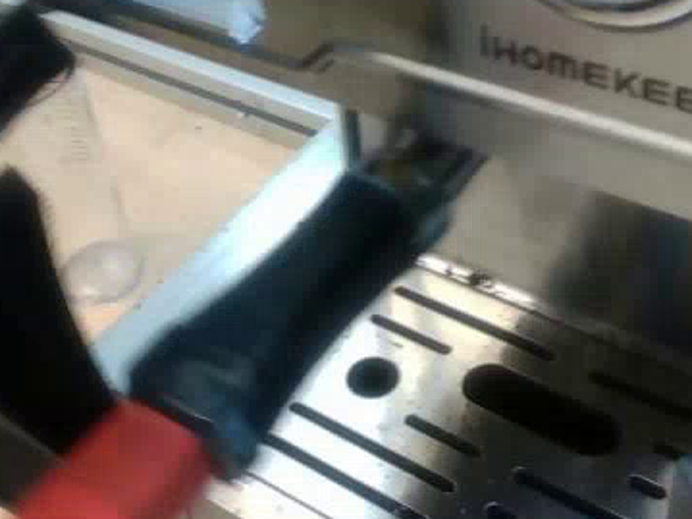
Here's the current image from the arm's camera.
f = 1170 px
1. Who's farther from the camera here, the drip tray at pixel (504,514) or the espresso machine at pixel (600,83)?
The drip tray, it's more distant.
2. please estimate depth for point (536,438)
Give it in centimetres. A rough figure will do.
The camera is 38 centimetres from point (536,438).
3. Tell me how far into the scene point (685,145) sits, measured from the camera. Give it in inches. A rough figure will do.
I'd say 8 inches.
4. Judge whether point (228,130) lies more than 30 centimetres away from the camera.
yes
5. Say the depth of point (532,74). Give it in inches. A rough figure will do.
Depth: 8 inches.
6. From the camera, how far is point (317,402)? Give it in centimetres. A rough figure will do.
About 40 centimetres from the camera.
